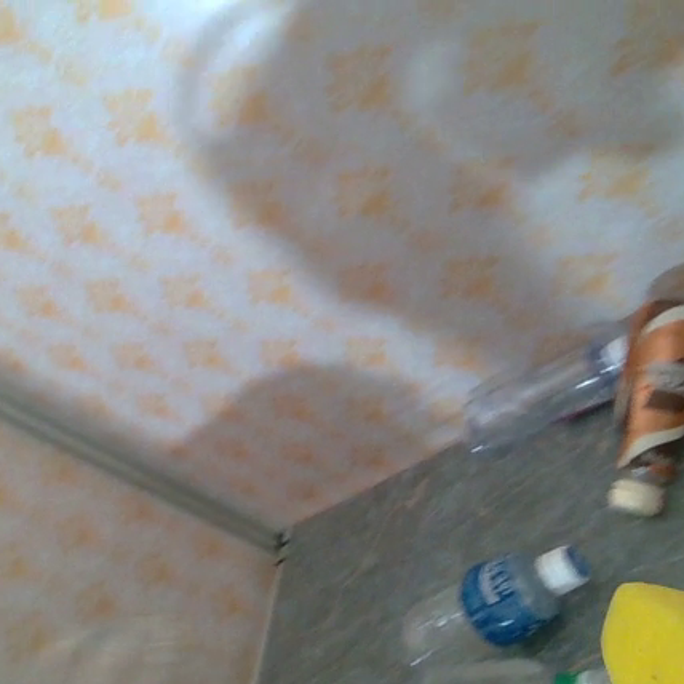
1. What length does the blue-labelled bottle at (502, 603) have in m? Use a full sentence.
The length of the blue-labelled bottle at (502, 603) is about 0.166 metres.
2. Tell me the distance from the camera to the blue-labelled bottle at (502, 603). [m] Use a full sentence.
Seen from the camera, the blue-labelled bottle at (502, 603) lies at a depth of 0.472 metres.
